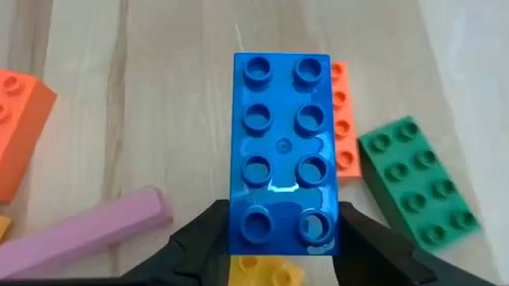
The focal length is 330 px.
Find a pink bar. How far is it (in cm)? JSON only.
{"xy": [79, 233], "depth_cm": 14.2}
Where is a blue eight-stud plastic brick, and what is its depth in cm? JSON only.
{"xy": [283, 151], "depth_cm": 9.9}
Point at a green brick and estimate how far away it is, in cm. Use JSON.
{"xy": [419, 181], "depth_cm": 15.7}
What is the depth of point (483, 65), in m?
0.200
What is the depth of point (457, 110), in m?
0.191
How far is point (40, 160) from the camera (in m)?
0.176
